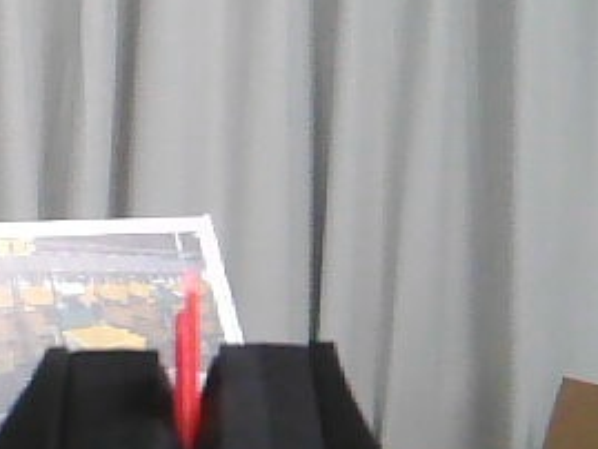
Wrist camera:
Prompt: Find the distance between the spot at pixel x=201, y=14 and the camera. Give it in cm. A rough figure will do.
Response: 163 centimetres

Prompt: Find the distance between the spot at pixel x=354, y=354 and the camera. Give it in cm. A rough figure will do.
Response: 186 centimetres

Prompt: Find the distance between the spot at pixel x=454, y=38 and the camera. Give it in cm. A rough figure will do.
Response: 186 centimetres

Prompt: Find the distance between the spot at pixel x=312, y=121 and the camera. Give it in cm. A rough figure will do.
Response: 179 centimetres

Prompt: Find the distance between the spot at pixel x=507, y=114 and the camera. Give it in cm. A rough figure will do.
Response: 187 centimetres

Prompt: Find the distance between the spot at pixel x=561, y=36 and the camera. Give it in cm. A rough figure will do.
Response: 191 centimetres

